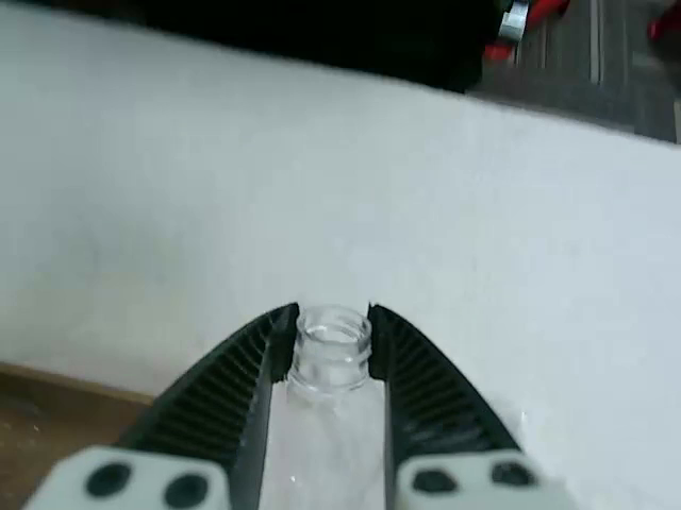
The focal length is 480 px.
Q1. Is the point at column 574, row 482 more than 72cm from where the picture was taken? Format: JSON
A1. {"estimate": false}

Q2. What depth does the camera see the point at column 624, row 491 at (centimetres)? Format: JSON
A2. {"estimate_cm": 29.7}

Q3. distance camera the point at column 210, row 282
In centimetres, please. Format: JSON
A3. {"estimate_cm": 31.4}

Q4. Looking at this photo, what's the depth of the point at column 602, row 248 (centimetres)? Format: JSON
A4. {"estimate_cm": 34.3}

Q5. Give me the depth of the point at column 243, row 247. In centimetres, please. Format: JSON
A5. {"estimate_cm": 32.2}

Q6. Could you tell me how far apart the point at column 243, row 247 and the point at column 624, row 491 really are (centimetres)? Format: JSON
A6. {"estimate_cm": 28.7}

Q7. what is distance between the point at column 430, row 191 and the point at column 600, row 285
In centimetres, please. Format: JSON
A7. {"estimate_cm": 13.5}

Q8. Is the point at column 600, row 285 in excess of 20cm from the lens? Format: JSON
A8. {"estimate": true}

